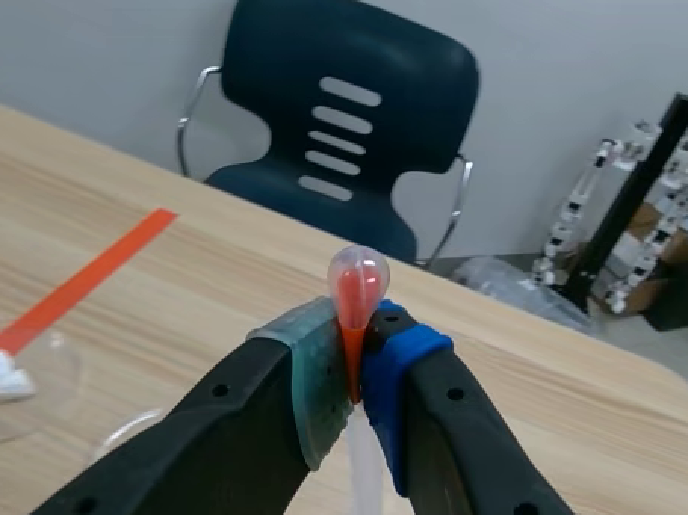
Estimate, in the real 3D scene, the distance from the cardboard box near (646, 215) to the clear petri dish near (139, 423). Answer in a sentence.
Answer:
The vector from the cardboard box near (646, 215) to the clear petri dish near (139, 423) has a length of 1.771 metres.
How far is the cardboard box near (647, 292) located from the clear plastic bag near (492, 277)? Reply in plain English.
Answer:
Straight-line distance, the cardboard box near (647, 292) to the clear plastic bag near (492, 277): 0.588 metres.
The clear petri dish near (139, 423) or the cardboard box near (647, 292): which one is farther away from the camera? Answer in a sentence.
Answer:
Looking at the clear petri dish near (139, 423) and the cardboard box near (647, 292), the one further back is the cardboard box.
